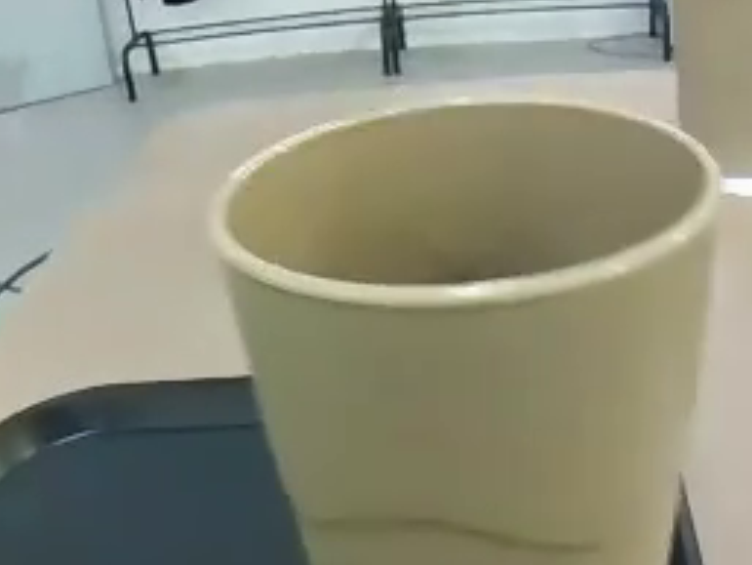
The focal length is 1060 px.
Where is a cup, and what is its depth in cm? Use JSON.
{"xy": [472, 499], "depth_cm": 16.1}
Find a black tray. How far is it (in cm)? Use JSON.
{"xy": [130, 531], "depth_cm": 34.9}
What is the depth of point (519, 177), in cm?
20.7
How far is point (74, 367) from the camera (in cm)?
45.7
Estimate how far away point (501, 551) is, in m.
0.168
